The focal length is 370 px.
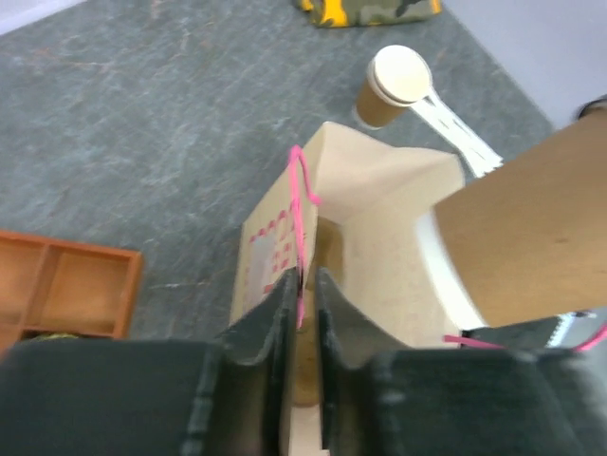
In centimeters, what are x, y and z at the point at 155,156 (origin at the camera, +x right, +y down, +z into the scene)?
(-20.2, -9.6, 48.6)

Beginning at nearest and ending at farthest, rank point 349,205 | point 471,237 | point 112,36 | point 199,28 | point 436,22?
point 471,237 → point 349,205 → point 112,36 → point 199,28 → point 436,22

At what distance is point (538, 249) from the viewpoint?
0.459ft

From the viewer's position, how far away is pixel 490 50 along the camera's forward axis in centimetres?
75.5

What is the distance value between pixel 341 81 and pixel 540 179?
0.519m

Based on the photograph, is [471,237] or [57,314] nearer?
[471,237]

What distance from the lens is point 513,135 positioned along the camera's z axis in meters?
0.700

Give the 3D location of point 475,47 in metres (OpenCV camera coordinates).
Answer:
(0.333, -0.362, 0.736)

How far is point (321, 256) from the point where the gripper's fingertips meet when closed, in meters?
0.309

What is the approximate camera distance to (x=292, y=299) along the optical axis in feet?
0.372

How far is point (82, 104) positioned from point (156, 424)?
0.554m

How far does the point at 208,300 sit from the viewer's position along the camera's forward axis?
458mm

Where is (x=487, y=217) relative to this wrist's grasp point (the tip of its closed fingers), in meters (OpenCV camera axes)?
(0.075, -0.024, 0.003)

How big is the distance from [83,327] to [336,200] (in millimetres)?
310

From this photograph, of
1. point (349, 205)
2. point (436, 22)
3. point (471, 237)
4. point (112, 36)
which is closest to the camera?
point (471, 237)

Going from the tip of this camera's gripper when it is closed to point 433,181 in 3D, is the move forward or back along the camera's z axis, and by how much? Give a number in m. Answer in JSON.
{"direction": "forward", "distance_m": 0.155}

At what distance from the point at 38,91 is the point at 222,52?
0.249m

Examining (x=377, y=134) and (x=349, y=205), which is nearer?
(x=349, y=205)

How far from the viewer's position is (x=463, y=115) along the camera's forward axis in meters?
0.673

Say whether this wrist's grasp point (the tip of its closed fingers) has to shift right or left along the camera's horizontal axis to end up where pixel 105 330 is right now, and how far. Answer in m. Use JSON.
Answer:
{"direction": "left", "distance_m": 0.225}

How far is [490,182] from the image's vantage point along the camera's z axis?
0.161m

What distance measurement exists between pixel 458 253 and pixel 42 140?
0.501 meters

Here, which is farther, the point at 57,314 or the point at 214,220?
the point at 214,220

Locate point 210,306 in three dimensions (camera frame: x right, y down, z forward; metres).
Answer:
(-0.122, 0.095, 0.457)

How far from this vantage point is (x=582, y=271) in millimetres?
134

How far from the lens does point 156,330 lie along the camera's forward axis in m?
0.432

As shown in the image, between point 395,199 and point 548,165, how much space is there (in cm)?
20.6
